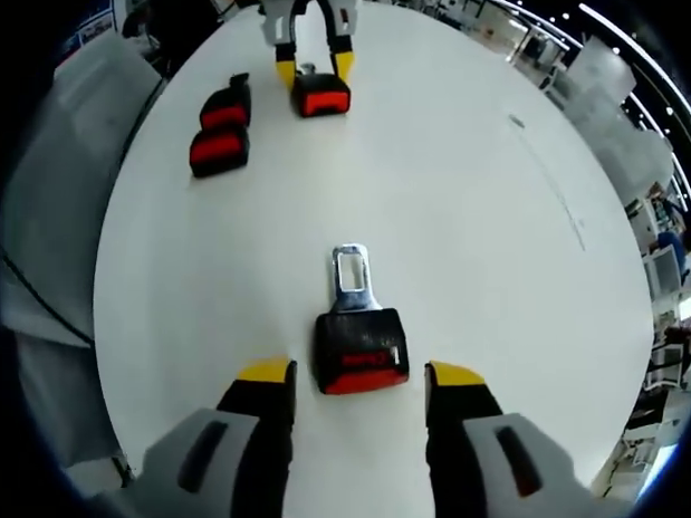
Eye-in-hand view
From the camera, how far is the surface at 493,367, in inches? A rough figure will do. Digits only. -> 6
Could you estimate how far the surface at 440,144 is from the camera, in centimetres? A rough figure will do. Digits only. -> 22
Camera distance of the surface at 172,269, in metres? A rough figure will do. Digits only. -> 0.14
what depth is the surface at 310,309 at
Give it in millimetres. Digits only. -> 148
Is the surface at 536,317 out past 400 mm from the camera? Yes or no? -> no
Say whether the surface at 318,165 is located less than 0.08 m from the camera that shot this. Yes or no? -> no
